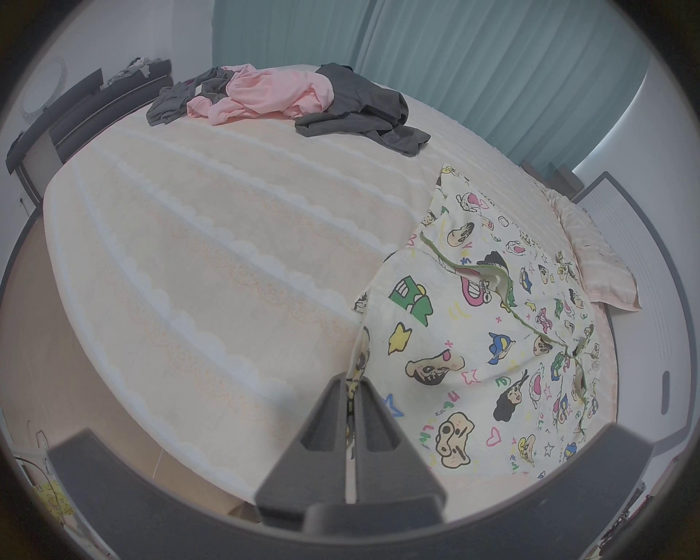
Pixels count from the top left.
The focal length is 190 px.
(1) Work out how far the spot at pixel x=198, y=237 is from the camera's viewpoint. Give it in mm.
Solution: 140
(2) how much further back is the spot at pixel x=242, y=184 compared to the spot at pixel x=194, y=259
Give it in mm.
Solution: 48
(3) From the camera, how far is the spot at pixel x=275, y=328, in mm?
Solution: 126
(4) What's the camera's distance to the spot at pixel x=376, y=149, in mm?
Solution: 284
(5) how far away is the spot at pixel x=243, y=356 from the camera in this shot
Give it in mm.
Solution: 112
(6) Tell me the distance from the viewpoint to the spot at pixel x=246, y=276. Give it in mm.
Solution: 138
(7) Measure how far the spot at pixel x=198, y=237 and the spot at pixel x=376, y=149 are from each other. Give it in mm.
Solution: 297
